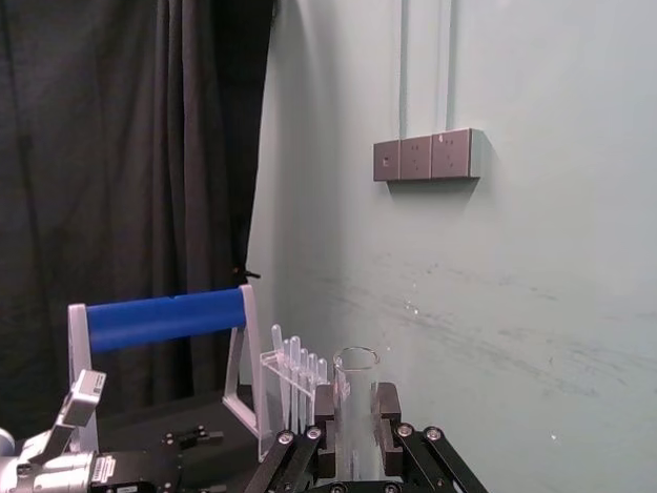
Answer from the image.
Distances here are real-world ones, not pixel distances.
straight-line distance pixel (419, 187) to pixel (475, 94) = 222 mm.
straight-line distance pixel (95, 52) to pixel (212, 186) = 552 mm.
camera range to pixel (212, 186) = 1061 mm.
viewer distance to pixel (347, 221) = 1151 mm.
